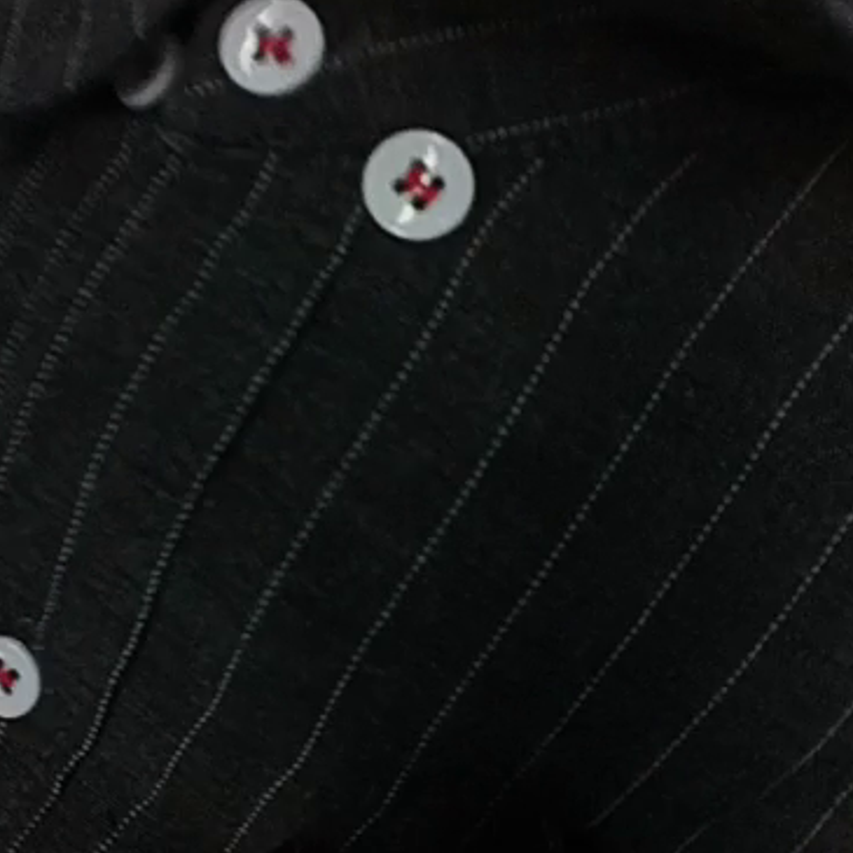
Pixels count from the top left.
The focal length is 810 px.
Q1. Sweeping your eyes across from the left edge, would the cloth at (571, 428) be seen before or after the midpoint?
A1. After

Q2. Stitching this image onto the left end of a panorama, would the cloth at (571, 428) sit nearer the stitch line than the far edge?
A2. Yes

